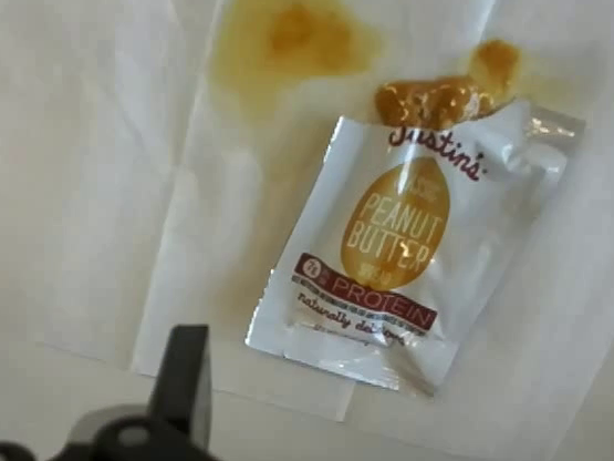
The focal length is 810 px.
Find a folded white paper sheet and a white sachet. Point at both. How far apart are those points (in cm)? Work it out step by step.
Folded white paper sheet: at (64, 178), depth ≈ 28.8 cm
White sachet: at (385, 323), depth ≈ 28.7 cm
Gap across the image ≈ 12.5 cm
Depth gap = 28.8 - 28.7 = 0.1 cm
Total distance = sqrt(gap across the image^2 + depth gap^2) = sqrt(12.5^2 + 0.1^2) = 12.5 cm
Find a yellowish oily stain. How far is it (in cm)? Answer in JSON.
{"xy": [285, 38], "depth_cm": 26.0}
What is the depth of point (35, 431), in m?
0.335
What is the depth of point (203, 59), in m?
0.266
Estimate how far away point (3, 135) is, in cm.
28.4
